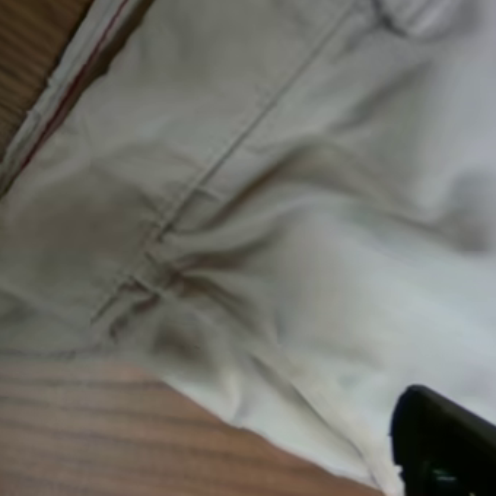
Quick check: fingertips to the white garment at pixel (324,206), along the approach axis, how far, in cm? Number only.
6.1
sideways move needed to align with the white garment, in cm?
right by 4.2
wrist camera: gripper needs up or down to point at the white garment?
up
